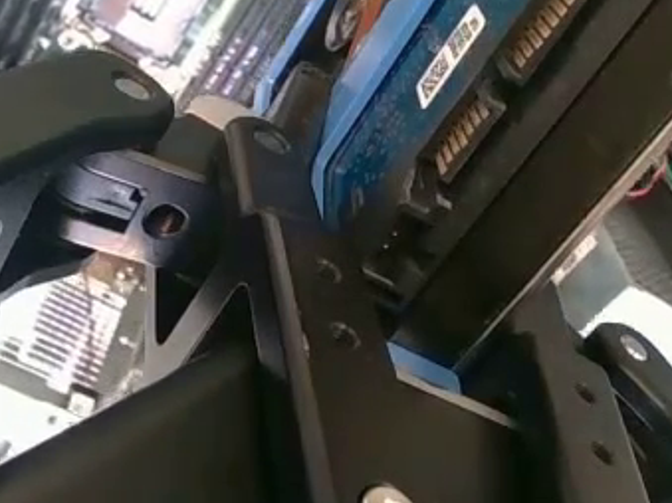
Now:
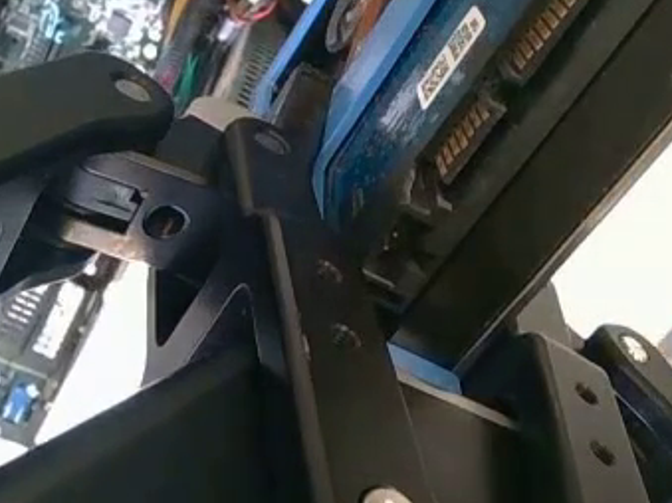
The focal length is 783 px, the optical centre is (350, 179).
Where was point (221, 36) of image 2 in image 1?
hidden
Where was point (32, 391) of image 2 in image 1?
hidden
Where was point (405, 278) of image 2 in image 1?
moved
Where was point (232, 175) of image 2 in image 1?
on the gripper
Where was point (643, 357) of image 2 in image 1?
on the gripper
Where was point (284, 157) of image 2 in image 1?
on the gripper
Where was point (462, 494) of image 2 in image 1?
on the gripper
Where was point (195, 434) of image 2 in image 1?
on the gripper
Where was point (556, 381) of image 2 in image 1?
on the gripper
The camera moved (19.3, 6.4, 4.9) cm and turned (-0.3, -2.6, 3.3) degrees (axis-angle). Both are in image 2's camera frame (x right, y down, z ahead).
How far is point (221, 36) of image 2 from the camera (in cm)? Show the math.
Same point in image 1: hidden, so can't triangulate
Depth ≈ 38.6 cm
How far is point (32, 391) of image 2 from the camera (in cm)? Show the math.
Same point in image 1: hidden, so can't triangulate
Depth ≈ 40.3 cm
